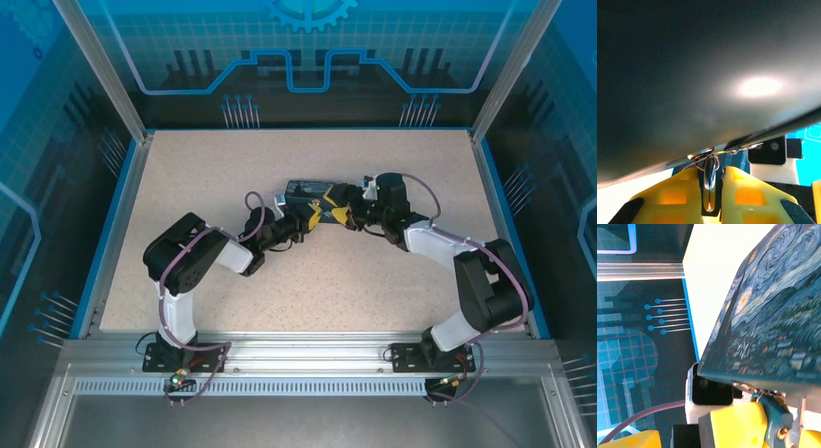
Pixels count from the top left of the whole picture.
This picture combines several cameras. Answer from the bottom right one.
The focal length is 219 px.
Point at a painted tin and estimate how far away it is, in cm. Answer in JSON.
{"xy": [815, 307], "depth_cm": 7.7}
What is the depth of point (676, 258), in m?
0.732
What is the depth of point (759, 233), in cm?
29.5
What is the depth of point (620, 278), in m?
0.710
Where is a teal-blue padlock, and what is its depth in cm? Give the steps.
Position in the image: (776, 426)
Edges: (767, 394), (785, 446)
Apparent span = √((785 − 767)² + (446 − 394)²) = 55 px
Physical span ≈ 3.0 cm
Distance = focal length × physical span / apparent span = 219 × 3.0 / 55 = 11.9 cm
